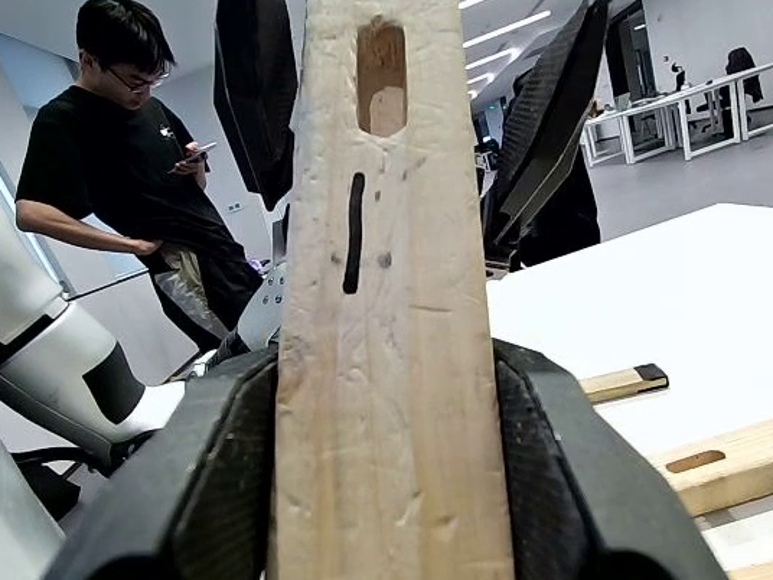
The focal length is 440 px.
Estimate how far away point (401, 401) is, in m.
0.07
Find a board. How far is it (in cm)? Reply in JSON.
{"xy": [770, 458], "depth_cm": 22.9}
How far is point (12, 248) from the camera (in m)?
0.27
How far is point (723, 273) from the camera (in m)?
0.50
